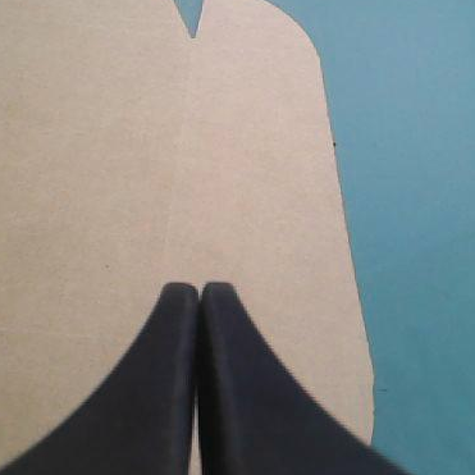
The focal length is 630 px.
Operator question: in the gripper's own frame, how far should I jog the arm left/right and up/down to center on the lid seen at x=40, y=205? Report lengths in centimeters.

Left: 8.3 cm, down: 6.9 cm

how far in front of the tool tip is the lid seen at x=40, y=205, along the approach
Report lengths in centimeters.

Roughly 20.6 cm

